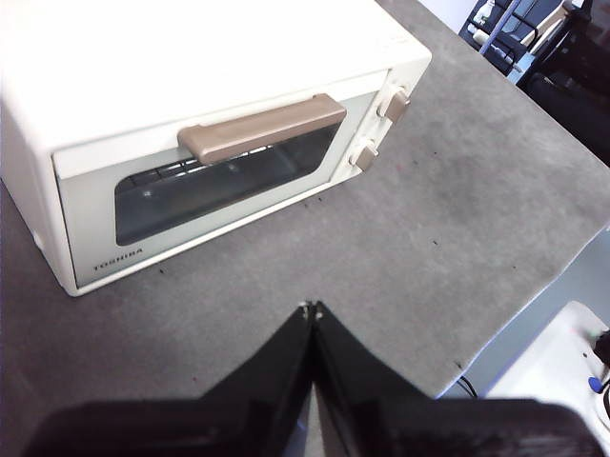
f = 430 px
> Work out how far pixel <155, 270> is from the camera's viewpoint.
42 cm.
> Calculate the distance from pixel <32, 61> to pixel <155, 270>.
22 cm.
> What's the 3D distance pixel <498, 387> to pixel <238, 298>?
30 cm.
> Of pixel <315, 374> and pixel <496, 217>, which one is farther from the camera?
Pixel <496, 217>.
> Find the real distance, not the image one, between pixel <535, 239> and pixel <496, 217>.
7 cm.
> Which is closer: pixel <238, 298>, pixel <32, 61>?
Pixel <32, 61>.
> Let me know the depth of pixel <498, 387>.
48 cm.
